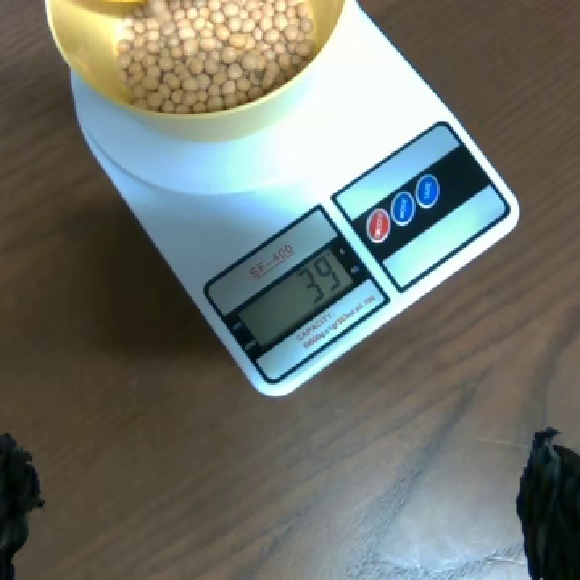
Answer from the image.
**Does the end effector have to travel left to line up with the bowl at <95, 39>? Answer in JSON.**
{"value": true}

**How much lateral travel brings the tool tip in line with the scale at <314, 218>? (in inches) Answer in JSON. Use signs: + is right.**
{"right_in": 0.6}

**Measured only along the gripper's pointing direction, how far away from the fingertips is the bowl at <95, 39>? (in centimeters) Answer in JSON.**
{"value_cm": 16.8}

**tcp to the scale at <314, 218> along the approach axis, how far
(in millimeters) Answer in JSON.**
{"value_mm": 162}

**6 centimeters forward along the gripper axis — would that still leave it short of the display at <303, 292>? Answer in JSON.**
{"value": true}

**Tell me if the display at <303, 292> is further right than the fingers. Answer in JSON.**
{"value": true}

